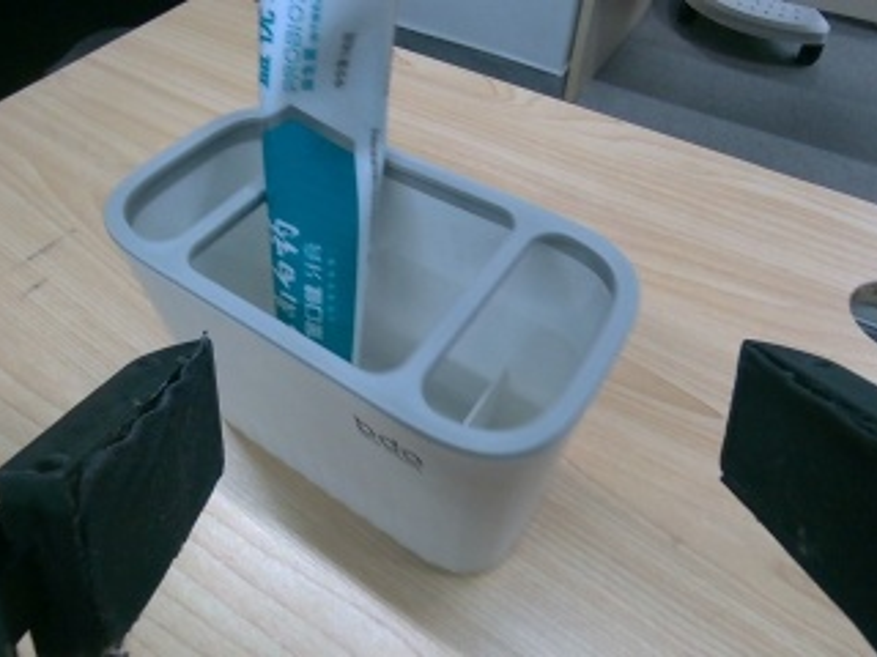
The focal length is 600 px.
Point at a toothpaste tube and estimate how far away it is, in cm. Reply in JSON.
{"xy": [327, 36], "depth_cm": 14.9}
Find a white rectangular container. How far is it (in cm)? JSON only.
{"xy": [423, 428], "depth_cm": 13.1}
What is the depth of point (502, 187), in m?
0.352
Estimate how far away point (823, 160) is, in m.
1.291
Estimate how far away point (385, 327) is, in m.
0.245
